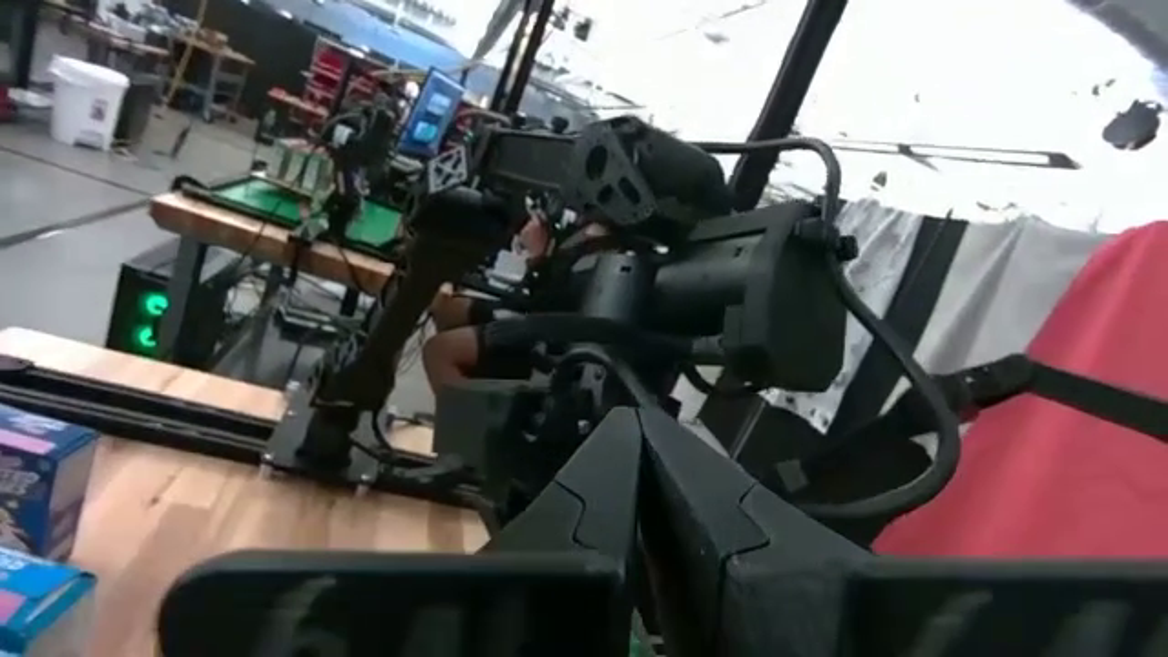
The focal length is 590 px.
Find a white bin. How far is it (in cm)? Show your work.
Position in the image: (86, 101)
Edges: (72, 144), (92, 64)
Span in the image = sqrt((92 - 72)^2 + (144 - 64)^2) = 82 px
True span: about 59.9 cm
Depth = focal length * true span / span in the image = 590 * 59.9 / 82 = 431.0 cm
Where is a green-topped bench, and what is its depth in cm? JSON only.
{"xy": [375, 225], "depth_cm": 193.2}
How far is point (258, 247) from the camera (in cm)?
157.2
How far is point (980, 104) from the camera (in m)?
3.706
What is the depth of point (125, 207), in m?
3.729
